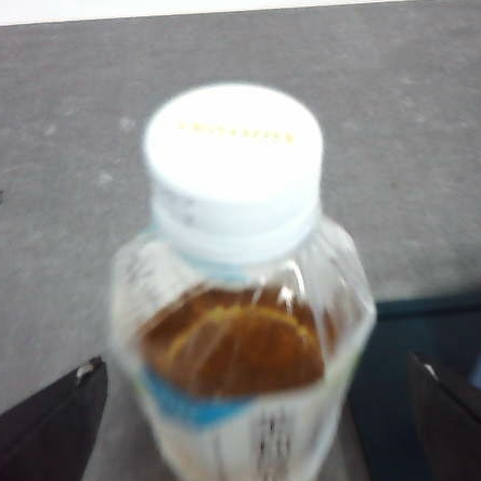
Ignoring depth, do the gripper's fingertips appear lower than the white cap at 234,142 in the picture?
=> yes
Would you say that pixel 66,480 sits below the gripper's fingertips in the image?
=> yes
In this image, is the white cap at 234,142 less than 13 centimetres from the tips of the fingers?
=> yes
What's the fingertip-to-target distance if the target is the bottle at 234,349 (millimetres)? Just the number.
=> 20
